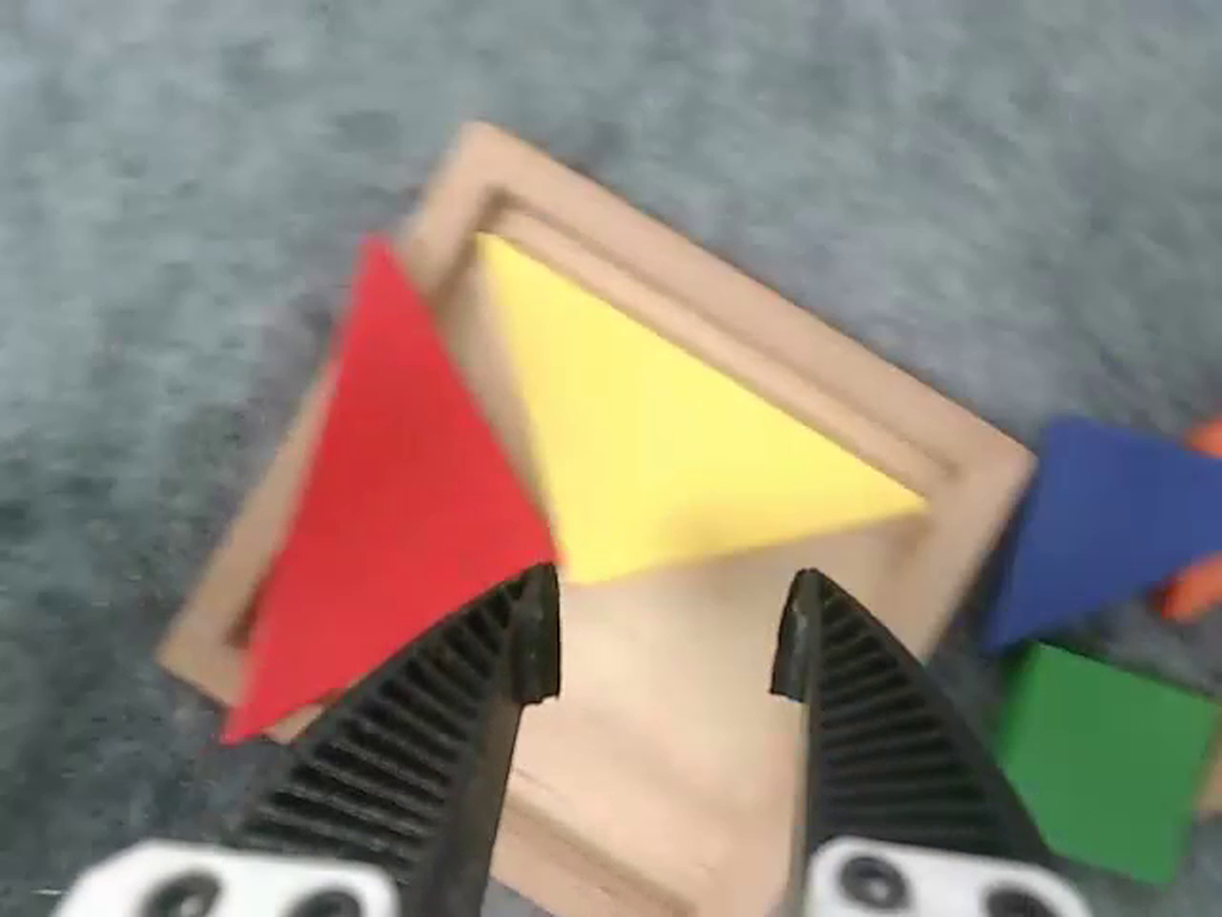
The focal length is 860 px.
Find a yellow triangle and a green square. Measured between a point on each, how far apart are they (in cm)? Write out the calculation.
Yellow triangle: pixel (657, 449), depth ≈ 17.1 cm
Green square: pixel (1106, 753), depth ≈ 16.3 cm
Gap across the image ≈ 10.1 cm
Depth gap = 17.1 − 16.3 = 0.8 cm
Total distance = √(gap across the image² + depth gap²) = √(10.1² + 0.8²) = 10.1 cm
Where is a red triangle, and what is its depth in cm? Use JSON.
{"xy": [390, 505], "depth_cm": 17.2}
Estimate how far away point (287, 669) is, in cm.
16.9
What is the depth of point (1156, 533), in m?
0.167
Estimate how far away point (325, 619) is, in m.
0.170
